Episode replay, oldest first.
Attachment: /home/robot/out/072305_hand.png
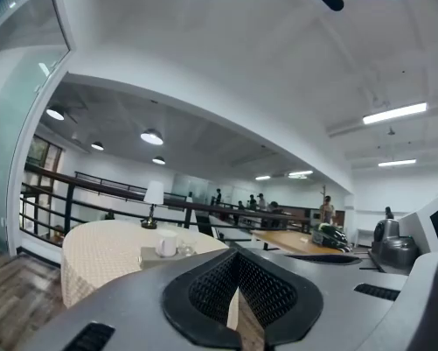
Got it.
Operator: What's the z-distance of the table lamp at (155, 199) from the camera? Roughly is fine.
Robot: around 3 ft
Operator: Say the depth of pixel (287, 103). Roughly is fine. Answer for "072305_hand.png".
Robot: around 8 ft
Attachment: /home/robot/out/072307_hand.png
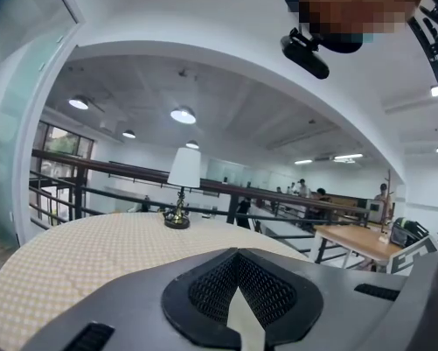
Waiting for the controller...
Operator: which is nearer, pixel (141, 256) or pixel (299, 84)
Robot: pixel (141, 256)
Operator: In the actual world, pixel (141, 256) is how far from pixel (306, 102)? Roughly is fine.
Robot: around 6 ft
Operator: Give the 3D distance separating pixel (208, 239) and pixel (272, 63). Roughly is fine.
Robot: around 5 ft
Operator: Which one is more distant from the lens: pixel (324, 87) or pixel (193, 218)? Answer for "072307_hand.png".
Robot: pixel (324, 87)
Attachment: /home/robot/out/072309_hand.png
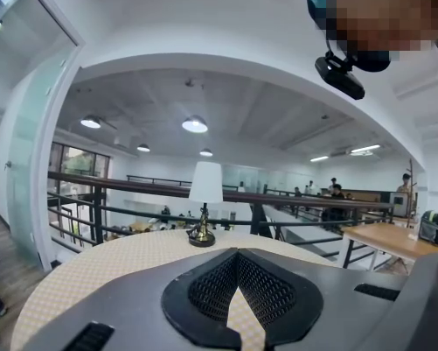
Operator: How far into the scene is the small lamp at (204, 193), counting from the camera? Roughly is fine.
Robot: around 2 ft
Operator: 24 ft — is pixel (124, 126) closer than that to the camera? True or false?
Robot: true
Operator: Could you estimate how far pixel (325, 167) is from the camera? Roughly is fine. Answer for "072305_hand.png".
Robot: around 9 ft
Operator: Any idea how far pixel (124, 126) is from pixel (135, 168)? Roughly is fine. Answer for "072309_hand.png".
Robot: around 7 ft
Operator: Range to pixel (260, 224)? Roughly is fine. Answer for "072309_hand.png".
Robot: around 3 ft
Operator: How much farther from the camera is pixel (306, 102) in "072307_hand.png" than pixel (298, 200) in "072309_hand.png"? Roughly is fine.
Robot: 1 ft
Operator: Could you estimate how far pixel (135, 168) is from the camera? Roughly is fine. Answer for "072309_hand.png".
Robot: around 18 ft
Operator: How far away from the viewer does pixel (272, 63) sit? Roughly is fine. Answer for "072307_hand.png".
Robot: around 3 ft
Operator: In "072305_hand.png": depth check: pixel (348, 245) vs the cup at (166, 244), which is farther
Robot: pixel (348, 245)
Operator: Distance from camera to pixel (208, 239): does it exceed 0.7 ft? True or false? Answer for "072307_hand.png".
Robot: true
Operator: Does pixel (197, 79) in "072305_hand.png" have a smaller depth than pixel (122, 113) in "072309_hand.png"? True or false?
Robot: true
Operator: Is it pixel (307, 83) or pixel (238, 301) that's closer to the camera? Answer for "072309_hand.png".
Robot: pixel (238, 301)
